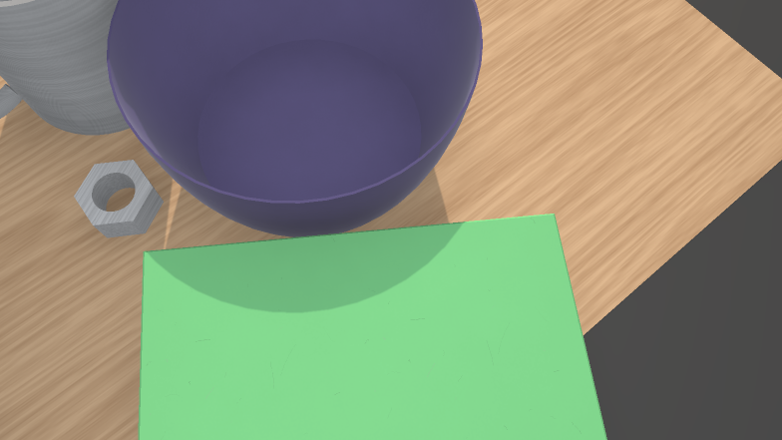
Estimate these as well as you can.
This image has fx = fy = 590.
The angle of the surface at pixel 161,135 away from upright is 13 degrees.
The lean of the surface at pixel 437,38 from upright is 11 degrees.
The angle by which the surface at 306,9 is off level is 72 degrees.
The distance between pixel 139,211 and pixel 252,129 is 72 millimetres.
